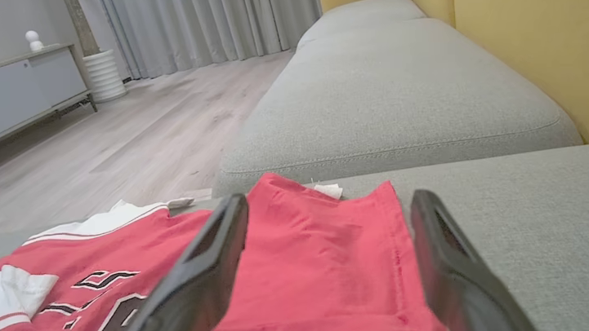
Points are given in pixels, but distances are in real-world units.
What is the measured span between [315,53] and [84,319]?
102.0cm

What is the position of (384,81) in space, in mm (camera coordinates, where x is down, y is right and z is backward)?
(-153, 165, -728)

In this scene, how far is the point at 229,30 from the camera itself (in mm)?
3704

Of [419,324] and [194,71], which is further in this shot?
[194,71]

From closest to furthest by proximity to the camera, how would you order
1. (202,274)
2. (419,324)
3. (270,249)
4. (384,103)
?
1. (202,274)
2. (419,324)
3. (270,249)
4. (384,103)

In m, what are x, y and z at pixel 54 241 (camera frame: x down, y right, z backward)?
(0.077, -0.240, -0.415)

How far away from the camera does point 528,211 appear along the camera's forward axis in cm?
29.5

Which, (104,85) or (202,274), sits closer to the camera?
(202,274)

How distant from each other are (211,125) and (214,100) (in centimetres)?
53.7

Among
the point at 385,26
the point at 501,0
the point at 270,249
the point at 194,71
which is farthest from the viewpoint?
the point at 194,71

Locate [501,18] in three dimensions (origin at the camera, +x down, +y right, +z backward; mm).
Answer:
(-335, 469, -878)

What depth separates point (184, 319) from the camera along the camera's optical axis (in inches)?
2.89

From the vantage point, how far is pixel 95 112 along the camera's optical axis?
3009 millimetres

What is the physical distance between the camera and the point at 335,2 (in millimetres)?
2688

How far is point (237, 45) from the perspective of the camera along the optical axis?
3.730 meters

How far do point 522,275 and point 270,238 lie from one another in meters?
0.175

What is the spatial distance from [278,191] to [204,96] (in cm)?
244.9

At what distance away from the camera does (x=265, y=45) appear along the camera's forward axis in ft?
12.213

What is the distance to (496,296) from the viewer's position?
0.237 feet

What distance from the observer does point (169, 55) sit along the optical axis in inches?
153.17

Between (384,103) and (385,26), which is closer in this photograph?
(384,103)

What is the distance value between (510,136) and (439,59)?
34.0cm

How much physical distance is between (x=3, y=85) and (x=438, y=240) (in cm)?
279.6
